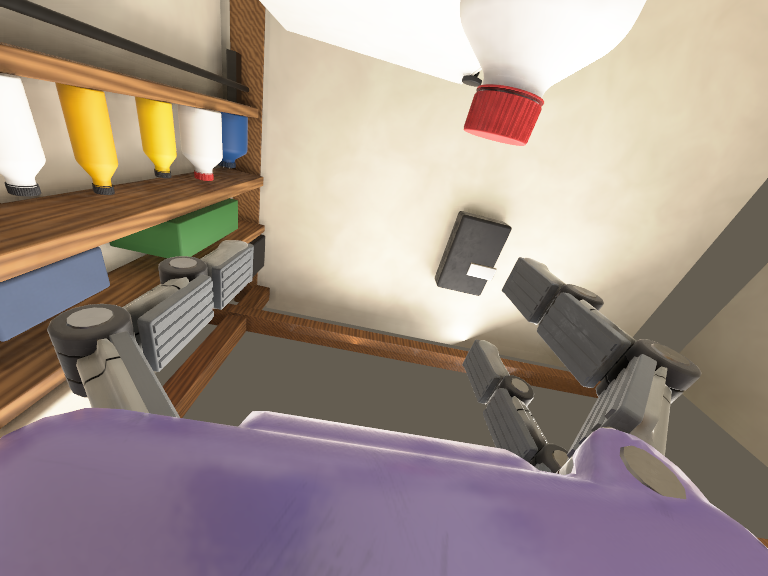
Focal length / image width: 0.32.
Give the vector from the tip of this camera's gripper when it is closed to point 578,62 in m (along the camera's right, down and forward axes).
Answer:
(0.129, -0.146, 0.029)

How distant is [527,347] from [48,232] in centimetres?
288.5

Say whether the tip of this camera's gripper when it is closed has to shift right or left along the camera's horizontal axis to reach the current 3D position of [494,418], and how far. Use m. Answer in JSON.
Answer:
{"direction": "right", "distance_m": 0.056}

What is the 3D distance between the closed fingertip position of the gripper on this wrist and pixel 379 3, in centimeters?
80.0

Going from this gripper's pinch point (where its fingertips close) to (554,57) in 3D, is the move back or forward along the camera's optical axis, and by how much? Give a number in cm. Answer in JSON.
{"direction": "forward", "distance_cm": 2.2}

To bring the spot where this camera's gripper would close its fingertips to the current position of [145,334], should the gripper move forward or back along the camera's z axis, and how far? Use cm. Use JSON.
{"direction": "back", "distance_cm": 6.9}

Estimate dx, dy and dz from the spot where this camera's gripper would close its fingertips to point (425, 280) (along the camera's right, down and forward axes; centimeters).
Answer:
(33.3, -6.1, 203.0)

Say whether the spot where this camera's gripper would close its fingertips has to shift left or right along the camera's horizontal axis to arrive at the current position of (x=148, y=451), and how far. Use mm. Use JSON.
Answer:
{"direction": "left", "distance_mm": 17}

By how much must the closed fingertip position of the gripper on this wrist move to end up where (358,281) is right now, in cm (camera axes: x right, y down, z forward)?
(-19.9, -5.3, 203.8)

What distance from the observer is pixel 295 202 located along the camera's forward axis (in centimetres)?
189.8

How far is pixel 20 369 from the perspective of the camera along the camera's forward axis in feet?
2.317

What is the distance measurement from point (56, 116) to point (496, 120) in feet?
4.310

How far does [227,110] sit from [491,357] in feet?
5.559

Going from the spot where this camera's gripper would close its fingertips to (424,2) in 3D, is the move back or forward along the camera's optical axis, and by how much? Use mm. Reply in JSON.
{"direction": "forward", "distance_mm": 417}

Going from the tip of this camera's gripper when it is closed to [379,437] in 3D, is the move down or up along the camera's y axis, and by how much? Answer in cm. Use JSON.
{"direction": "down", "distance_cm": 2.1}

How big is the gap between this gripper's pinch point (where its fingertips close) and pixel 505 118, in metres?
0.154

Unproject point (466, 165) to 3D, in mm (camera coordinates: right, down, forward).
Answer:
(536, -795, 1781)

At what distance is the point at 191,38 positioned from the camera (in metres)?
1.286

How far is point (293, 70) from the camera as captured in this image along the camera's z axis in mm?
1554

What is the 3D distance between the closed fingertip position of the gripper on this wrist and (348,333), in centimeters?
182.1
